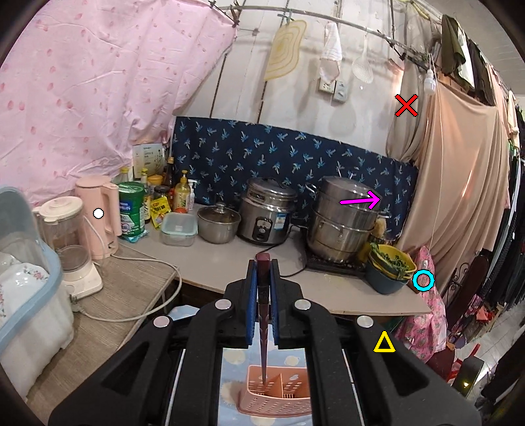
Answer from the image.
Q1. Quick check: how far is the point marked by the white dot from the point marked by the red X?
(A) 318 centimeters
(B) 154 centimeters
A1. (B)

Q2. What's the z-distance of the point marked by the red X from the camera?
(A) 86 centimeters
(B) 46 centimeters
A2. (A)

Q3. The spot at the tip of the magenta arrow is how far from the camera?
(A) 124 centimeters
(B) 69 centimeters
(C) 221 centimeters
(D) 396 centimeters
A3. (B)

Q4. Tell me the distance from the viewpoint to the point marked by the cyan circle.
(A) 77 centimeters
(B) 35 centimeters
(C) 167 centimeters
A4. (A)

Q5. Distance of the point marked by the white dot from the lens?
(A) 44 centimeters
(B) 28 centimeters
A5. (A)

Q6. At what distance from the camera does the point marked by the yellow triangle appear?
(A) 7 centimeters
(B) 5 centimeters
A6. (B)

